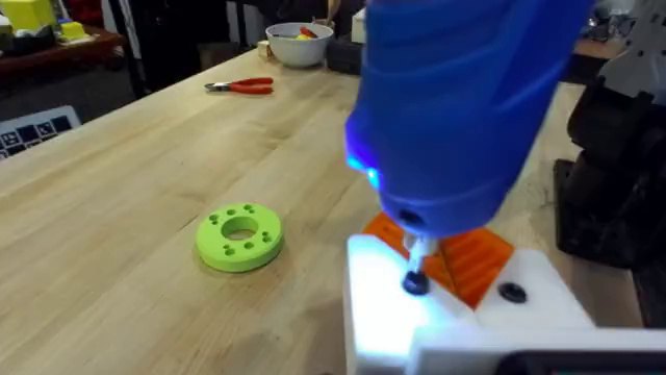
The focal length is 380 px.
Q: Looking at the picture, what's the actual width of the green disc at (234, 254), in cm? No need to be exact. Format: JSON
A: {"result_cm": 9}
